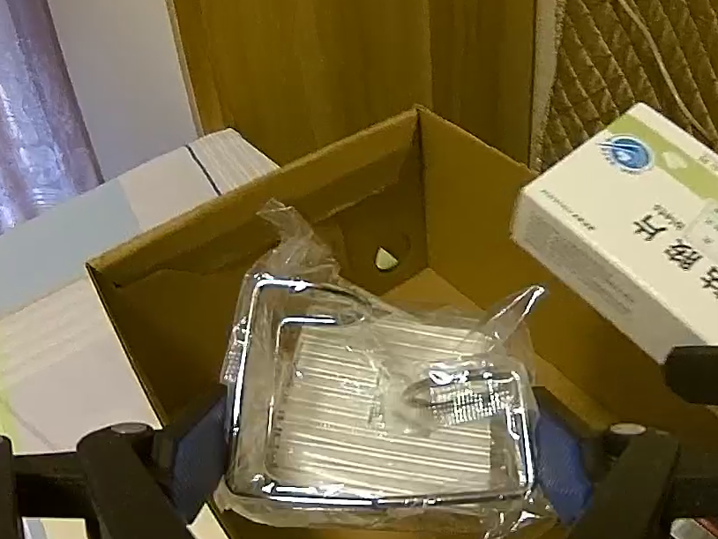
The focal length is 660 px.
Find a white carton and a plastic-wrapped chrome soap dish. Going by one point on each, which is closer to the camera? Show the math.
White carton: at (680, 250), depth ≈ 18.7 cm
Plastic-wrapped chrome soap dish: at (366, 414), depth ≈ 14.1 cm
Comparison: 14.1 < 18.7
Closer: plastic-wrapped chrome soap dish
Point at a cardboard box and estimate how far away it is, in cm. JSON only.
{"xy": [410, 187], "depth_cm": 40.3}
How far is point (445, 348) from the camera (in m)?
0.15
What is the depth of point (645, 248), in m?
0.19
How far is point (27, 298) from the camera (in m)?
0.47
